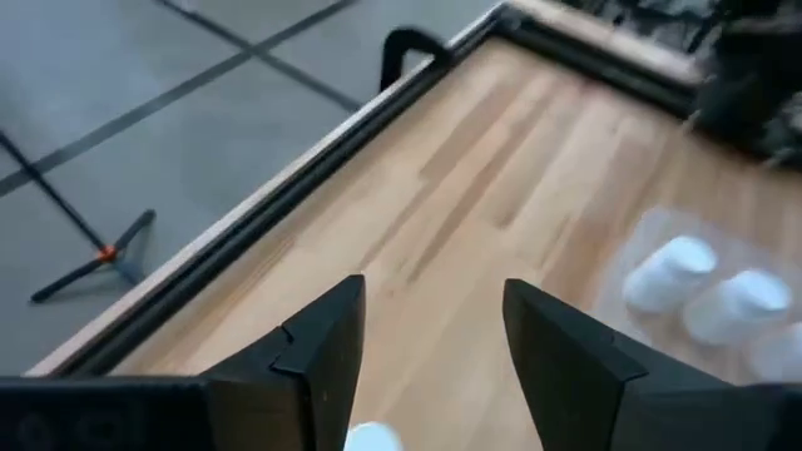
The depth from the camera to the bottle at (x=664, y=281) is 355mm.
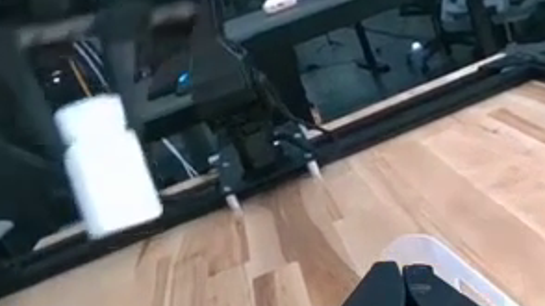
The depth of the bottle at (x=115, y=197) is 315mm.
